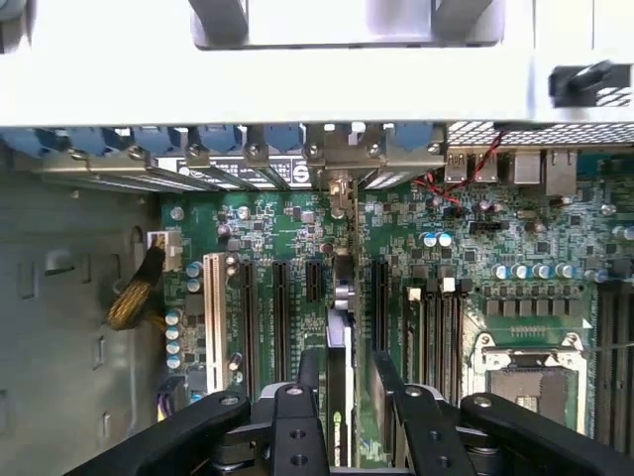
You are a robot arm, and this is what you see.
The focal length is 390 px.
1. distance from camera to the motherboard at (496,248)? Tell me briefly.
Its depth is about 24.3 cm.
2. i need the depth for the surface at (45,153)
Tell me briefly.
The depth is 12.9 cm.
3. In three-dimensional space, how far apart are the surface at (594,358) and the motherboard at (496,248)? Tell me briefly.
Estimated: 9.6 cm.
4. Not the pixel distance, the real one: how far is the surface at (124,234) from the surface at (127,212)? Tell me briefly.
Roughly 1.3 cm in a straight line.
